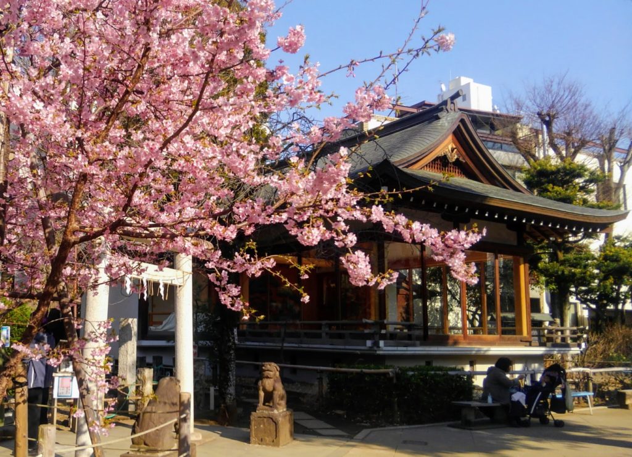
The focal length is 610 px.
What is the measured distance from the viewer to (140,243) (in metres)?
7.19

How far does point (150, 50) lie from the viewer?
4.76m

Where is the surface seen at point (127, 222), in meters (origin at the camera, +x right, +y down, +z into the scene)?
(-1.72, -0.06, 5.55)

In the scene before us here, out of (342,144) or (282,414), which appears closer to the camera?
(282,414)

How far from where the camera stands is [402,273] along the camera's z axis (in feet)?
48.0

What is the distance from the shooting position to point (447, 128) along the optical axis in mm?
16031

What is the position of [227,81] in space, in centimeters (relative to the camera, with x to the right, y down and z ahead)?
(-126, -209, 868)

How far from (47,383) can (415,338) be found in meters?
8.15

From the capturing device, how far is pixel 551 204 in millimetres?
16781

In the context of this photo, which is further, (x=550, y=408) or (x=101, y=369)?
(x=550, y=408)

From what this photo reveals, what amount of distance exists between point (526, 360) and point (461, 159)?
554cm

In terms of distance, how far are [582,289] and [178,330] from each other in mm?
18818

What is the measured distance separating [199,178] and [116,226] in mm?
827

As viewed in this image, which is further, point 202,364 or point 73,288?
point 202,364

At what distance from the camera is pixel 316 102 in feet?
19.3

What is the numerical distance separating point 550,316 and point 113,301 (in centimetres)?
1632

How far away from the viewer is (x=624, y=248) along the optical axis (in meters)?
22.7

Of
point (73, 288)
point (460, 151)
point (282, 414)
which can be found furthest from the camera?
point (460, 151)

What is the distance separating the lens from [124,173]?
16.2 feet

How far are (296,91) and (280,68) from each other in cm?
37

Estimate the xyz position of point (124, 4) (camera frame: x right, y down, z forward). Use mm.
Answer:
(-1475, -1728, 4715)

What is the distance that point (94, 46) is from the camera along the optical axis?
4684mm

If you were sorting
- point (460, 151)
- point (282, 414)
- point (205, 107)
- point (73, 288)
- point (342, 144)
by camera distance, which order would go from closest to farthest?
1. point (205, 107)
2. point (73, 288)
3. point (282, 414)
4. point (342, 144)
5. point (460, 151)
